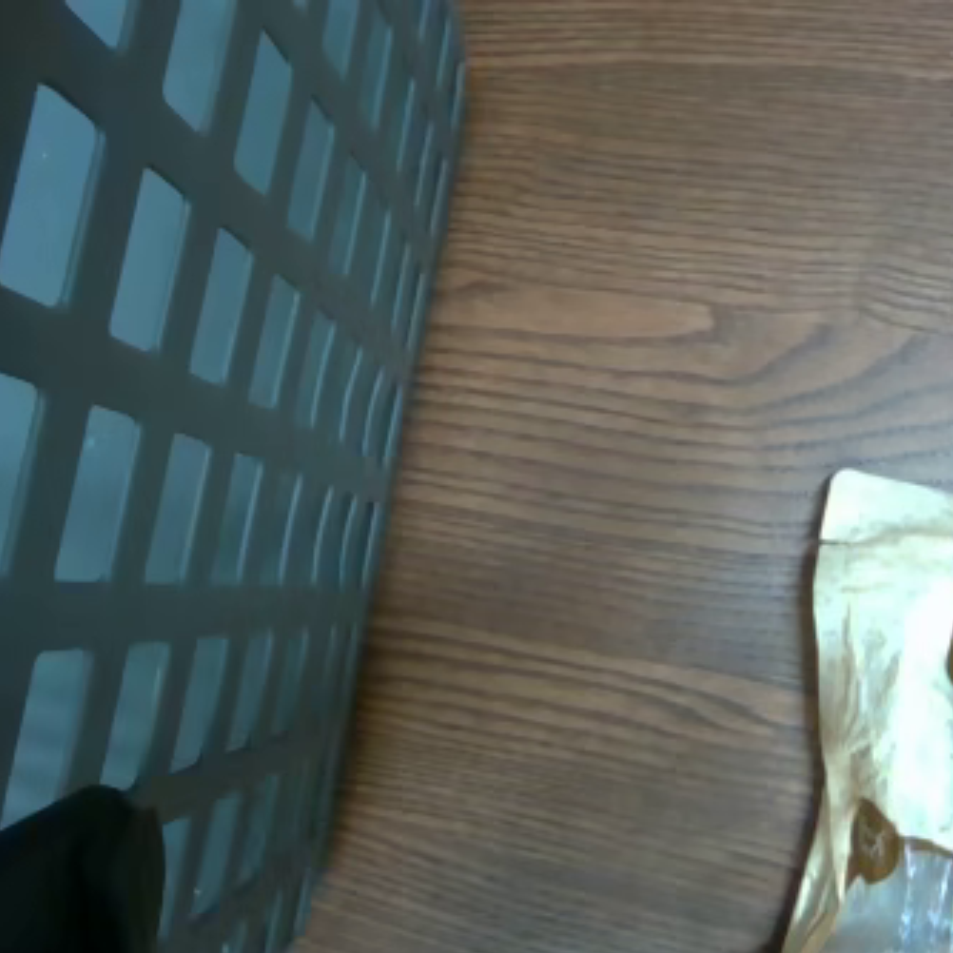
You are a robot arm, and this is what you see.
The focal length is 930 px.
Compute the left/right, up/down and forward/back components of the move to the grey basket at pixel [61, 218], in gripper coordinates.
Left by 68 millimeters; up by 54 millimeters; forward by 54 millimeters.
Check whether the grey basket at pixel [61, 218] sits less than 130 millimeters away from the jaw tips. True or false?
True.
